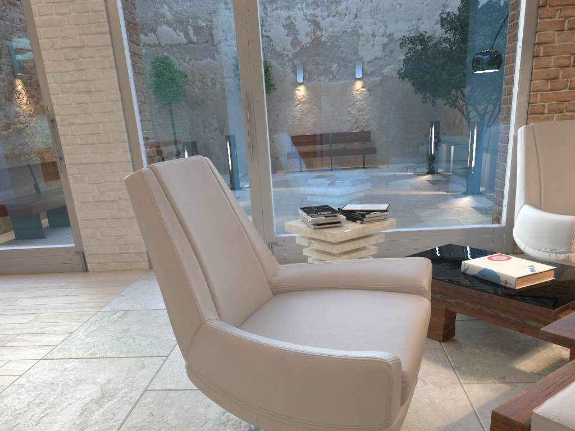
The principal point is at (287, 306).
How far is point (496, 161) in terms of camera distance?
3.73 meters

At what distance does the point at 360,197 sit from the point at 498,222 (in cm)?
112

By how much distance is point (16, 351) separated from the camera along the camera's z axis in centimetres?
273

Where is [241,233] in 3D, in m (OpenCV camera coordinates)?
(-0.18, -0.29, 1.95)

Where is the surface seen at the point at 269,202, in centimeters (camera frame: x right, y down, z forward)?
(-15, -83, 391)

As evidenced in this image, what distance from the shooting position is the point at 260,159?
3800 mm

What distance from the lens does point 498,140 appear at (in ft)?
12.1

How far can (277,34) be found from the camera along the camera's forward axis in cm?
354

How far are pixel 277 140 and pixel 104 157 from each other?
1.37 meters

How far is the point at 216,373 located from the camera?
152 centimetres

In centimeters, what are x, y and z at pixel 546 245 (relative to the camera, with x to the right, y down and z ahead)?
(145, -34, 275)

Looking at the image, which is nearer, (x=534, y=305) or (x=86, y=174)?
(x=534, y=305)

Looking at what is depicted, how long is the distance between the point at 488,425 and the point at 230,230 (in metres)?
1.22

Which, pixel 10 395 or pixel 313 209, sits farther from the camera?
pixel 313 209

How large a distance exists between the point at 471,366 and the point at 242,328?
3.69ft

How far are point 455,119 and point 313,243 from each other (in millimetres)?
1620

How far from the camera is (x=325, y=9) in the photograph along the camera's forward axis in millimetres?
3465

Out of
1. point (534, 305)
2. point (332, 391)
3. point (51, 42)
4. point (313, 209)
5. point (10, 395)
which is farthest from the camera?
point (51, 42)

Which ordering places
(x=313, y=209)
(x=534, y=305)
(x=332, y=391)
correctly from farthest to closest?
(x=313, y=209), (x=534, y=305), (x=332, y=391)

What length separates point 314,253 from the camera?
10.1 feet

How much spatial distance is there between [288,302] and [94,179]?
2.70 meters

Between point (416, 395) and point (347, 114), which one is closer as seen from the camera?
point (416, 395)

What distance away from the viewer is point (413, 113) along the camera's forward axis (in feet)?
12.0
